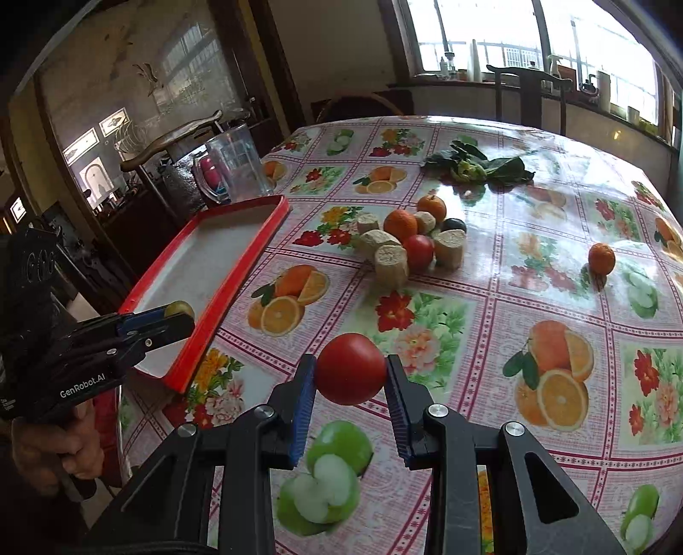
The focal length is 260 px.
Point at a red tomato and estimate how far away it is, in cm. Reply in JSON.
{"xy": [352, 366], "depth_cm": 10.1}
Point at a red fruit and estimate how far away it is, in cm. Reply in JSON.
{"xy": [418, 247], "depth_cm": 22.5}
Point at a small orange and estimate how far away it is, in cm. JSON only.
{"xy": [399, 224], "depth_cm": 25.2}
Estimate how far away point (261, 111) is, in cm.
133.2
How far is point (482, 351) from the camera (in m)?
0.172
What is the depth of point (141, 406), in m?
0.196
